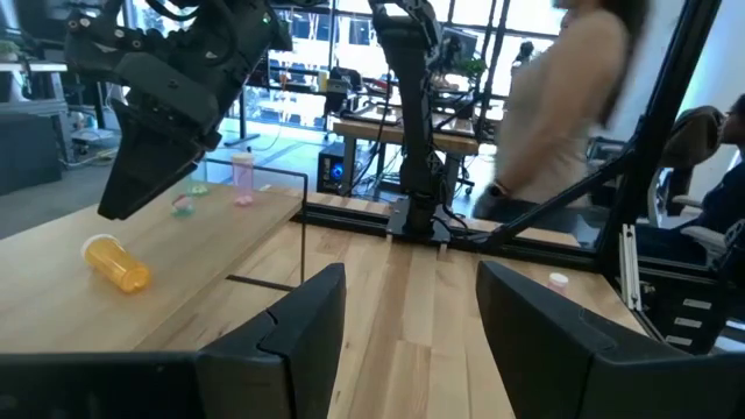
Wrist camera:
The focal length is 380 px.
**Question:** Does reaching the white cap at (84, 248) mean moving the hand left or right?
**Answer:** The answer is left.

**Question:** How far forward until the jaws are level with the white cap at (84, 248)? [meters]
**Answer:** It's 0.176 m.

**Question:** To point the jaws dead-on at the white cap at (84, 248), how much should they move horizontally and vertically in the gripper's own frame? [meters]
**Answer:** Move the gripper 0.246 m to the left and 0.074 m down.

